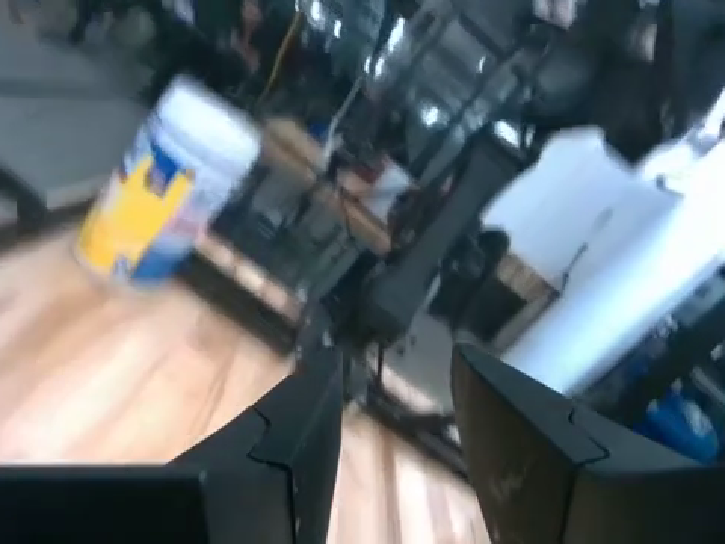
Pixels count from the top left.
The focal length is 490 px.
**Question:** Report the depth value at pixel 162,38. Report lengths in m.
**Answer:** About 4.07 metres.

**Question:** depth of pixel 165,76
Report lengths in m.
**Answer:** About 4.09 metres.

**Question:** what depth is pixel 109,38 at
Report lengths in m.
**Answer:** About 4.24 metres.

